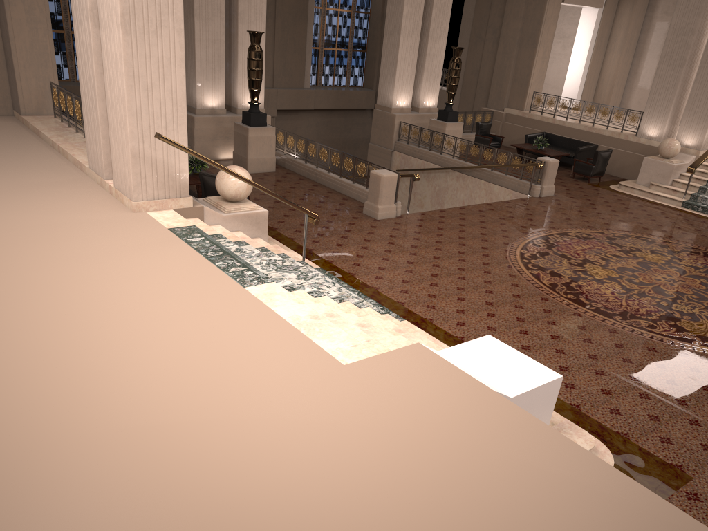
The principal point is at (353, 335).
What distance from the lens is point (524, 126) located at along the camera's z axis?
19.0 metres

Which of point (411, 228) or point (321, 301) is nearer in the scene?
point (321, 301)

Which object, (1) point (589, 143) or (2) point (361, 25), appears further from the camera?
(2) point (361, 25)

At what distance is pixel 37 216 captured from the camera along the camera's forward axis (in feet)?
22.3

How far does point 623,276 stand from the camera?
977 cm

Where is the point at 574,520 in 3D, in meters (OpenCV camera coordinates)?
(1.21, 1.01, 3.32)

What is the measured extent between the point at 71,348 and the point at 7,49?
9.18m

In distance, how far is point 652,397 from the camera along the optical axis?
646cm

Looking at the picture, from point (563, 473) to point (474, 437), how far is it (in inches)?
22.4

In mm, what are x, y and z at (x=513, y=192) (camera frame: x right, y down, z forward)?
(3733, -3347, 14270)

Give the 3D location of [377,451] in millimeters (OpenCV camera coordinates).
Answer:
(145, 701, 3691)

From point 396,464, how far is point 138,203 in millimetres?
5118

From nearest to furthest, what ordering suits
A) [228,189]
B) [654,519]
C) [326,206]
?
[654,519]
[228,189]
[326,206]

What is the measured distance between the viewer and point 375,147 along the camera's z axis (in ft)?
58.1

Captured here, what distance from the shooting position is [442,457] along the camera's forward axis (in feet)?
12.1

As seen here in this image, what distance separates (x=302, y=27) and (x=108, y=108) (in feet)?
54.1

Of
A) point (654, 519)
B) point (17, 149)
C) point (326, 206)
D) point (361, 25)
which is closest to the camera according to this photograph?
point (654, 519)

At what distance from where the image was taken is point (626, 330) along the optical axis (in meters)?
7.94

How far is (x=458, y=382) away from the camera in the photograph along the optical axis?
14.7 ft

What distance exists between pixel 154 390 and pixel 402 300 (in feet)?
15.0

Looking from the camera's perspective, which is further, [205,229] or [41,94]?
[41,94]

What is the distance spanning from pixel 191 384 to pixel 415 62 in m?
15.1

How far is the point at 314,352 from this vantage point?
4.68 meters
